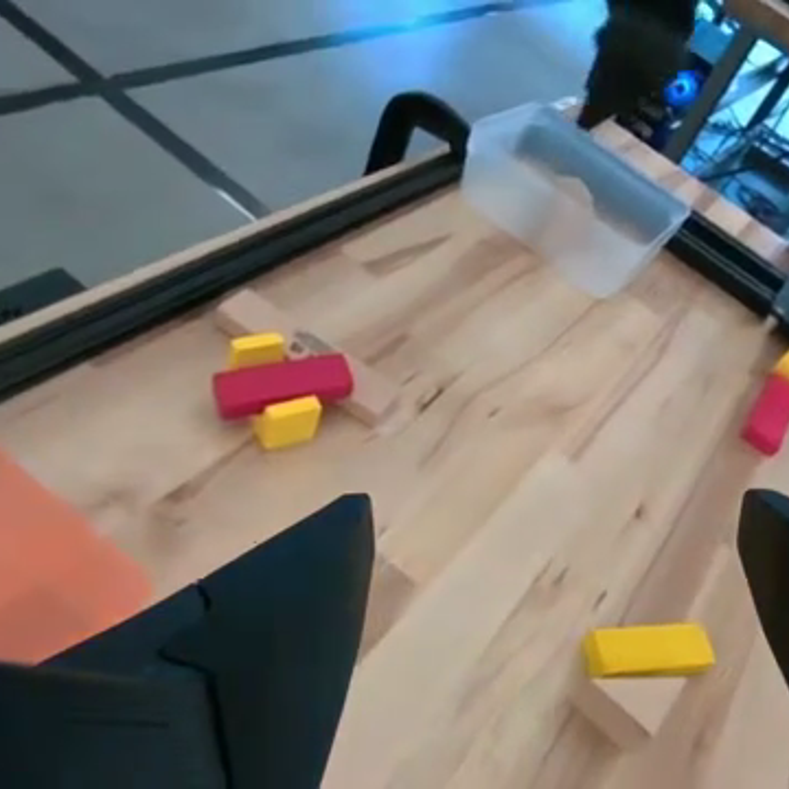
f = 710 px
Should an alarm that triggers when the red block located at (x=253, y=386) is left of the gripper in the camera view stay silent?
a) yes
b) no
b)
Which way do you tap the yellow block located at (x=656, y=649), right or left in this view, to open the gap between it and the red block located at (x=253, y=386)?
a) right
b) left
a)
